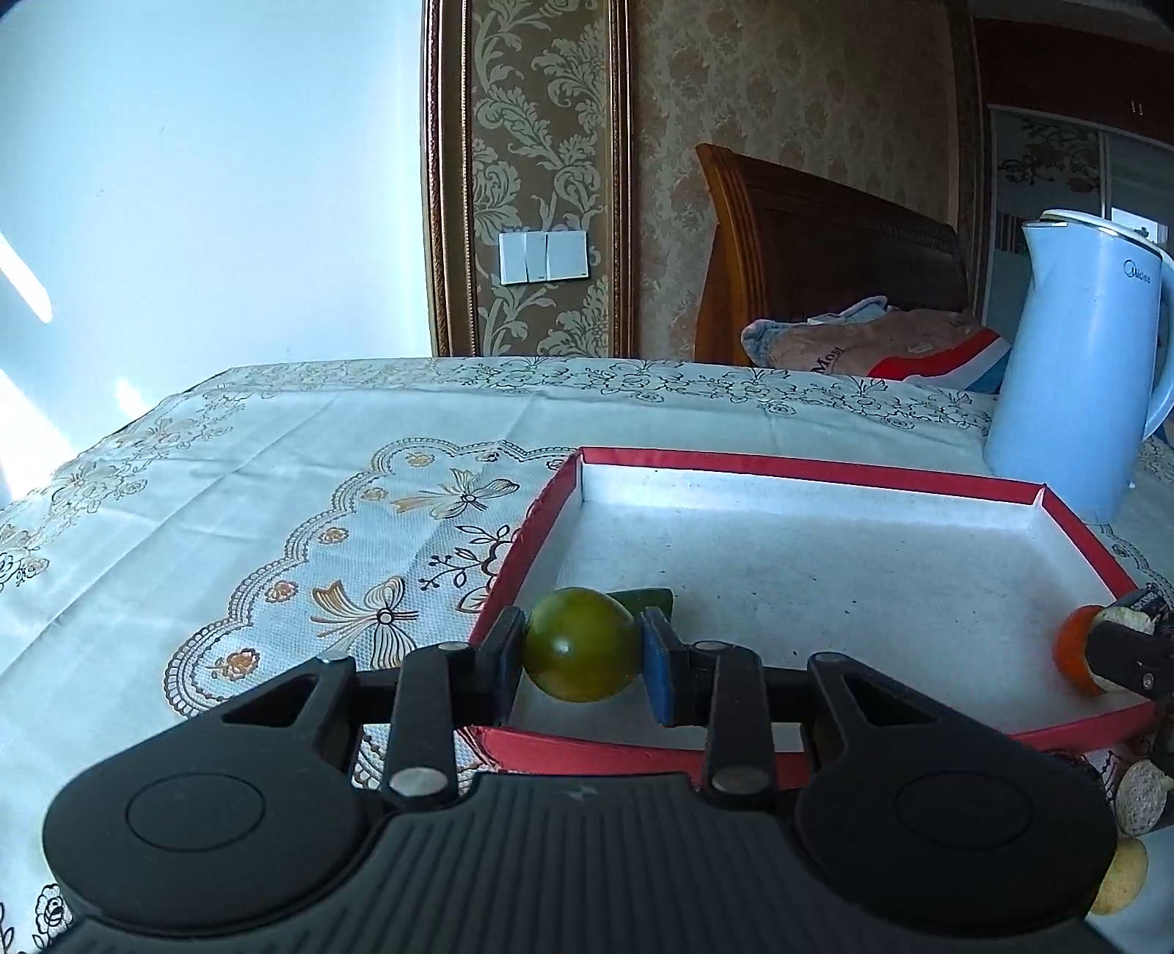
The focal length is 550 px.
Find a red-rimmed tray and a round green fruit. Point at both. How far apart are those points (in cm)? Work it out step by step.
Red-rimmed tray: at (808, 467), depth ≈ 29.6 cm
Round green fruit: at (580, 644), depth ≈ 13.2 cm
Gap across the image ≈ 13.9 cm
Depth gap = 29.6 - 13.2 = 16.4 cm
Distance = √(gap across the image² + depth gap²) = √(13.9² + 16.4²) = 21.5 cm
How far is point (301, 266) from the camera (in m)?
0.733
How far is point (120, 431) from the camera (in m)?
0.474
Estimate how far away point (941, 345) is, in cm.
122.9
